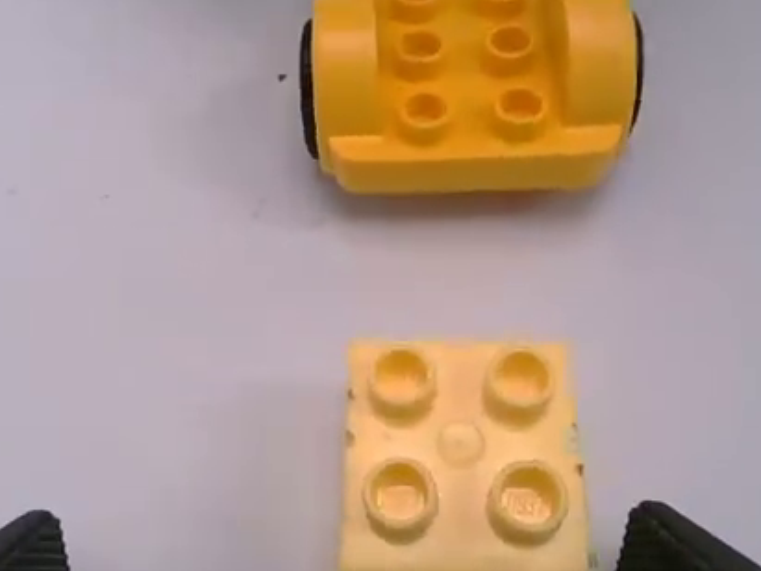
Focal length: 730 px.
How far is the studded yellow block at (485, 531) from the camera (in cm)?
9.3
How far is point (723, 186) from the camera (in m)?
0.14
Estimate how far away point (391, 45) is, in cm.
13.8
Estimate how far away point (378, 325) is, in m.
0.13
